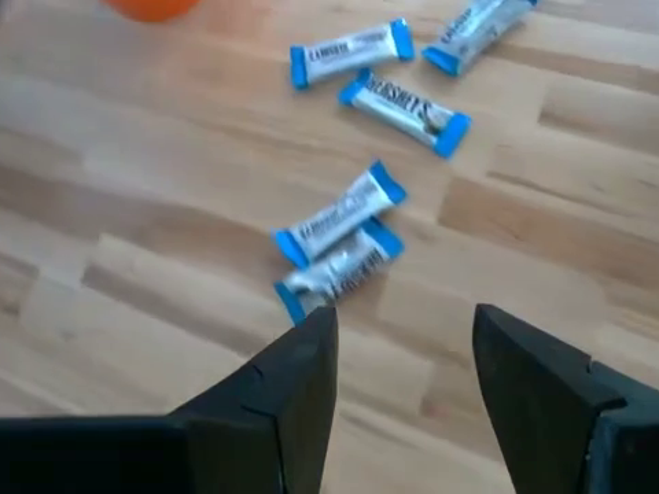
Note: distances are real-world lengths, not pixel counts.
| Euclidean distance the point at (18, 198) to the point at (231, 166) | 196 mm |
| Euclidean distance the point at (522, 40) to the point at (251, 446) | 354 mm |
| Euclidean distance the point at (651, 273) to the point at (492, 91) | 165 mm |
